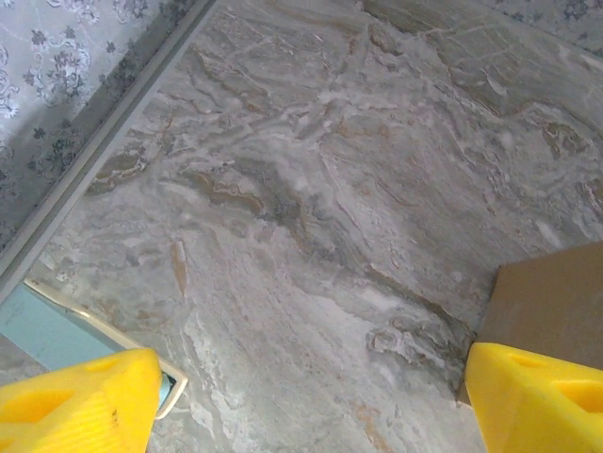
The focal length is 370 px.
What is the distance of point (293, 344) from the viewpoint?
1.070 ft

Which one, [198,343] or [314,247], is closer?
[198,343]

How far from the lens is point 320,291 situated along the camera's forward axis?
34.2 cm

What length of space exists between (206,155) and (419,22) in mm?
307

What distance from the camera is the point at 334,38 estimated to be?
1.405 ft

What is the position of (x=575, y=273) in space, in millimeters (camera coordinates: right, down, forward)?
(187, 32, 254)

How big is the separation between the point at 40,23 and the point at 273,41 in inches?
8.72

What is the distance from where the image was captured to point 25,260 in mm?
332

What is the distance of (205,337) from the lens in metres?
0.321

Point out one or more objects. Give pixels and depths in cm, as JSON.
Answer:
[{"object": "pale blue card", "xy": [37, 330], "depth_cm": 26.3}]

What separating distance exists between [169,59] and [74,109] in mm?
112

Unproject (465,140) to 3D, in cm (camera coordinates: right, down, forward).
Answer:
(17.5, -9.5, 40.4)

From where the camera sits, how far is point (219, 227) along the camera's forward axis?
35.0cm

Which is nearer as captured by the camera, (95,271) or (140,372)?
(140,372)

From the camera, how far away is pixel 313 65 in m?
0.414

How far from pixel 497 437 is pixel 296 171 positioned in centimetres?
31.7

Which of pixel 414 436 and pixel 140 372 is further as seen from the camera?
pixel 414 436

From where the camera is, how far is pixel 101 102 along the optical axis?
0.409 meters
